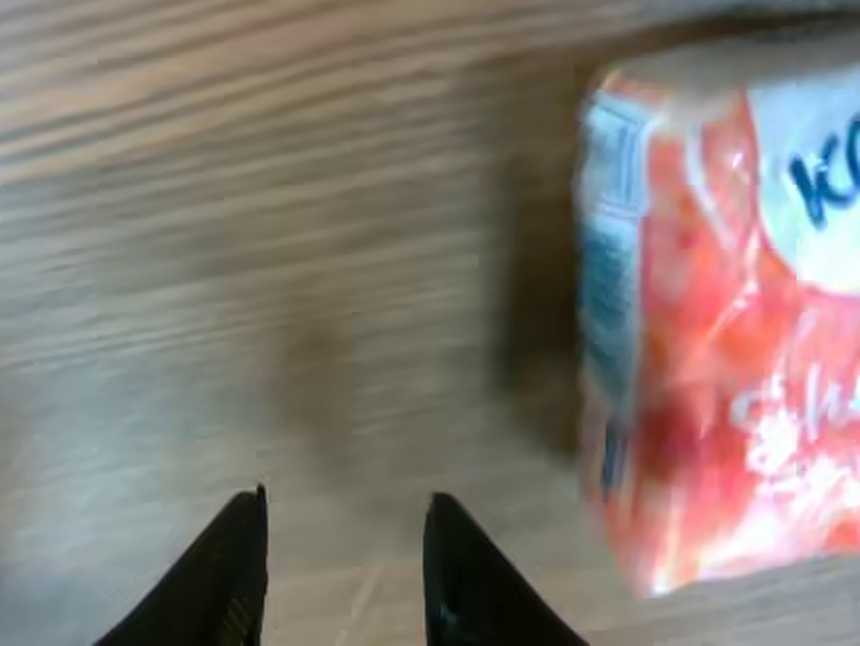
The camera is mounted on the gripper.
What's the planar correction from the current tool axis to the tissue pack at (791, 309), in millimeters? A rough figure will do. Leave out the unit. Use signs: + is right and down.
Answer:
[52, -38]
